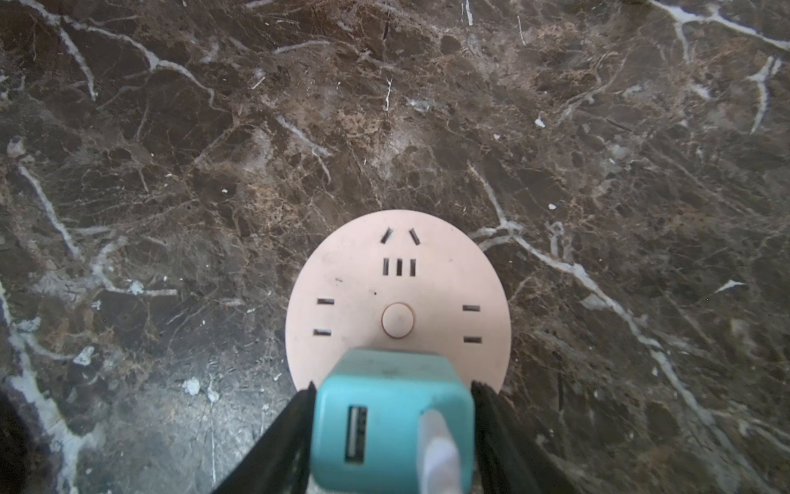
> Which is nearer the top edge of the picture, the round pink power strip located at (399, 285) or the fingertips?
the round pink power strip located at (399, 285)
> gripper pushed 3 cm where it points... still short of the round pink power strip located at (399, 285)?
yep
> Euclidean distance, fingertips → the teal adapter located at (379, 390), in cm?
3.1 cm
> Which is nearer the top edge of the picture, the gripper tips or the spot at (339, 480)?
the gripper tips
